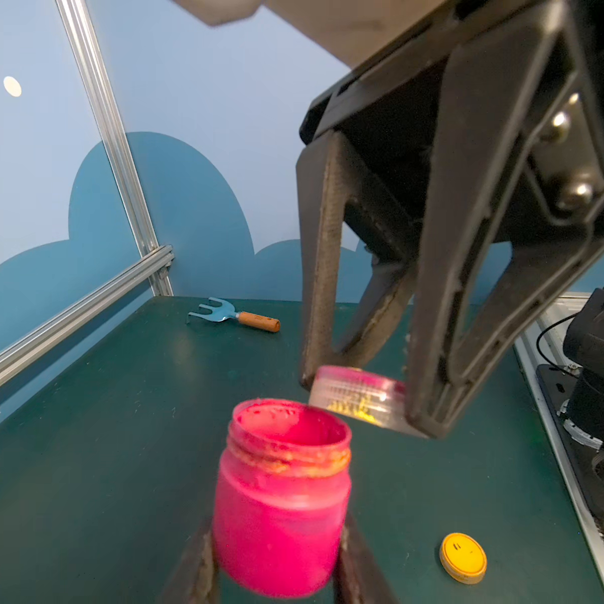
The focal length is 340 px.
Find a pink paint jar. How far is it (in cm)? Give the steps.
Pixel: (282, 476)
Edges: (216, 487), (346, 511)
Apparent size = √((346 − 216)² + (511 − 487)²) = 132 px
Physical size ≈ 3.0 cm
Depth = focal length × physical size ÷ apparent size = 340 × 3.0 ÷ 132 = 7.7 cm
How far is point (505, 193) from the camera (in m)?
0.07
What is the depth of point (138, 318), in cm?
68.5
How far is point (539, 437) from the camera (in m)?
0.37
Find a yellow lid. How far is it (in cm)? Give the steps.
Pixel: (463, 556)
Edges: (448, 573), (478, 543)
Apparent size = √((478 − 448)² + (573 − 543)²) = 42 px
Physical size ≈ 3.5 cm
Depth = focal length × physical size ÷ apparent size = 340 × 3.5 ÷ 42 = 28.3 cm
